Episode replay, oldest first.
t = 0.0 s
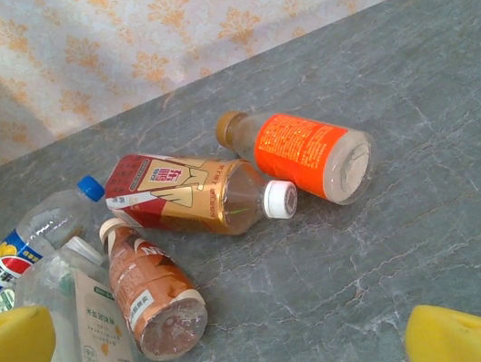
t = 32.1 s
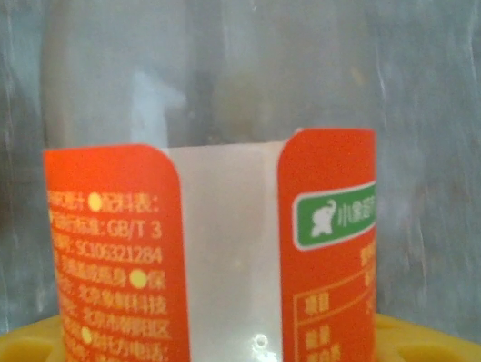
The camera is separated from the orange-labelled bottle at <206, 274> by 4.6 centimeters.
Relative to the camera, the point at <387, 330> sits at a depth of 7.6 centimeters.
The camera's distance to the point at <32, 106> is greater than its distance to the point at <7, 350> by 3.7 centimeters.
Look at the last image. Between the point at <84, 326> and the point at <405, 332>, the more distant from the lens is the point at <405, 332>.
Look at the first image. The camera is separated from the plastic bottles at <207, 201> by 28.7 centimeters.
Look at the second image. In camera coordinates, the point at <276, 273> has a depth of 4.7 centimeters.
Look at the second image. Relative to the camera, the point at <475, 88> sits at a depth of 9.7 centimeters.
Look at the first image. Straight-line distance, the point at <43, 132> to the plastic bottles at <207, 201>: 45.4 centimeters.
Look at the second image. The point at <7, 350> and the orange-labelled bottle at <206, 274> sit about 5.0 centimeters from each other.
